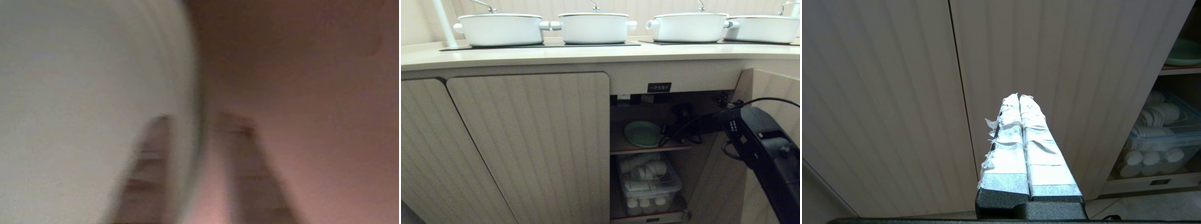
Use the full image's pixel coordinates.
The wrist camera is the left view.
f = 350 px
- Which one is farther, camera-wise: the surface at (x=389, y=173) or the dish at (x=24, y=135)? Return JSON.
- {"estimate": "dish at (x=24, y=135)"}
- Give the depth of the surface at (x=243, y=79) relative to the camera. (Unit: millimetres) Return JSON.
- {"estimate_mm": 145}
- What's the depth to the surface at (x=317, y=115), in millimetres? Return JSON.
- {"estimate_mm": 135}
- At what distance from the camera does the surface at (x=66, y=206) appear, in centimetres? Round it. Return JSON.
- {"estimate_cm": 17}
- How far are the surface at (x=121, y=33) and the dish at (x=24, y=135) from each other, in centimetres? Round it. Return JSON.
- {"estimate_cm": 8}
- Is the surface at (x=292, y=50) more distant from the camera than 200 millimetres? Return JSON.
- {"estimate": false}
